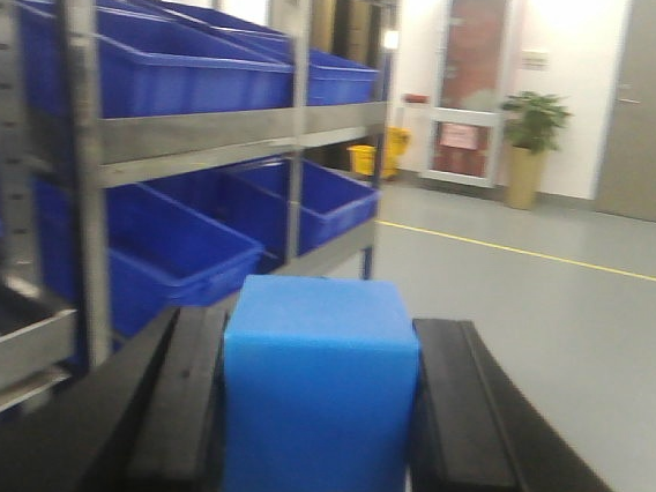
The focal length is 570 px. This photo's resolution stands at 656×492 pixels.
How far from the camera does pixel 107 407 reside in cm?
7.8

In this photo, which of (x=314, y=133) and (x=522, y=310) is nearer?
(x=314, y=133)

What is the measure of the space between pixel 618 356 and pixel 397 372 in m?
3.08

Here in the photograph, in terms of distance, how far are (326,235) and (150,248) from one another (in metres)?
0.64

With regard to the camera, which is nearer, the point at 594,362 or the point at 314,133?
the point at 314,133

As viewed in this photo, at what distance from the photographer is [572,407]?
2.36 m

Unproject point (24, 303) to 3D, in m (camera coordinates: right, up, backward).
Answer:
(-0.414, -0.078, -0.774)

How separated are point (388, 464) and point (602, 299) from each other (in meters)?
3.74

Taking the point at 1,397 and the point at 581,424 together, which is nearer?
the point at 1,397

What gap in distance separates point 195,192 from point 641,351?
2368mm

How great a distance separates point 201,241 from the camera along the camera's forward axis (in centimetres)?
148.2

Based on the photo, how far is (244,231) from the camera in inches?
68.91

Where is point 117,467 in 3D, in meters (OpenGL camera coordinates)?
(-0.027, -0.028, -0.074)

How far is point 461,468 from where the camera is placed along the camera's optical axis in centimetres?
7.6

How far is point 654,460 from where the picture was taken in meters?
2.08

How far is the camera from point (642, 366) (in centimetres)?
273.6

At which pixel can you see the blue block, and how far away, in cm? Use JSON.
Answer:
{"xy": [321, 382], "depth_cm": 10.0}

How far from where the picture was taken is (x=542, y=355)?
2.75m
